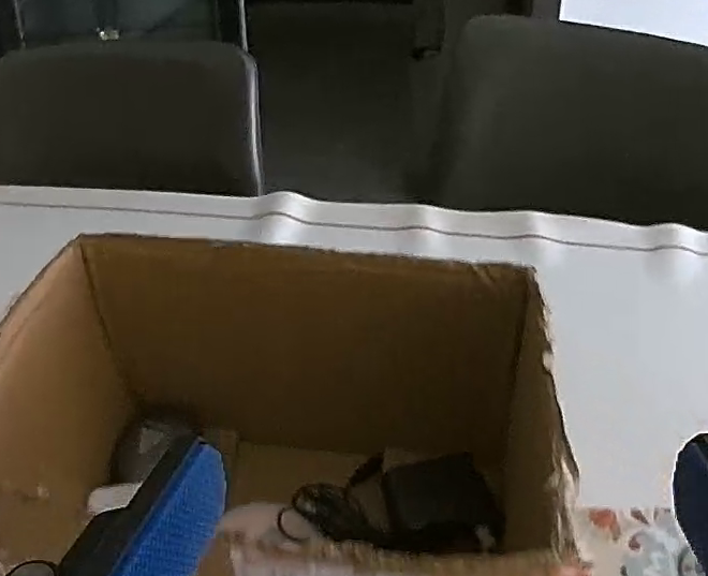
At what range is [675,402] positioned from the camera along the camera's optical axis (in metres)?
0.411

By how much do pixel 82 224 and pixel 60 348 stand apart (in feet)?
1.068

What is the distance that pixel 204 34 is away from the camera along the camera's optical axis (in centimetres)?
151.3

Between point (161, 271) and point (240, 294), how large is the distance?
0.140 feet

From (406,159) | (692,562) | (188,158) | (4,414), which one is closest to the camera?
(4,414)

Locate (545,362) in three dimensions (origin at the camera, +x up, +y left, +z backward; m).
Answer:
(-0.029, -0.072, -0.243)

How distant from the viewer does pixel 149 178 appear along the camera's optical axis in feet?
2.204

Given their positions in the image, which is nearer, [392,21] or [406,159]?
[406,159]

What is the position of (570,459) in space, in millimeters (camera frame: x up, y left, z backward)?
(-59, -72, -210)

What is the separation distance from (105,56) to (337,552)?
62.5 cm

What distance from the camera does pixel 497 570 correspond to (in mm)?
181

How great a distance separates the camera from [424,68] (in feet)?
5.347

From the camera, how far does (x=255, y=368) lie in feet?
1.169

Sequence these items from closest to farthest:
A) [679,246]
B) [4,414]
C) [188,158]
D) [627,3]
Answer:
[4,414]
[679,246]
[188,158]
[627,3]

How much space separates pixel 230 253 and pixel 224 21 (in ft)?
4.346

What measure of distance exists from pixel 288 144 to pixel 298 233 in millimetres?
1621

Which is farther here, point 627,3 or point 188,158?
point 627,3

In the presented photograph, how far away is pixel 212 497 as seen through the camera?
0.362 ft

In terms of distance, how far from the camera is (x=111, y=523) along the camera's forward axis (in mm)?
89

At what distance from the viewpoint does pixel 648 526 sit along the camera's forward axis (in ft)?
1.121

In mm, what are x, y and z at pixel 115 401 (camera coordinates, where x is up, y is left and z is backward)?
(-68, 144, -375)

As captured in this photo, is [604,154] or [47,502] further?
[604,154]

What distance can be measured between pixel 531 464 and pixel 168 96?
0.541m
